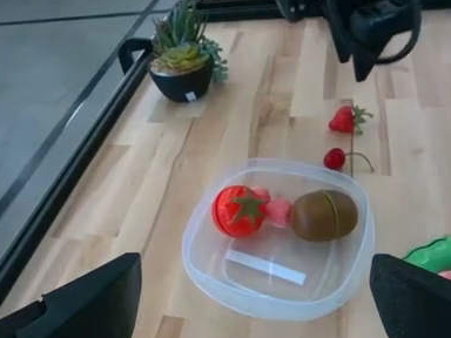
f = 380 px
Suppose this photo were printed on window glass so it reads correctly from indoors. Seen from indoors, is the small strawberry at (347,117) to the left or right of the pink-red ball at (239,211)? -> right
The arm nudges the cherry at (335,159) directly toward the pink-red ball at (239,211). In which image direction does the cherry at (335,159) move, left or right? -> left
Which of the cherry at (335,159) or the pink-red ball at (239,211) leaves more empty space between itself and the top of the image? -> the pink-red ball
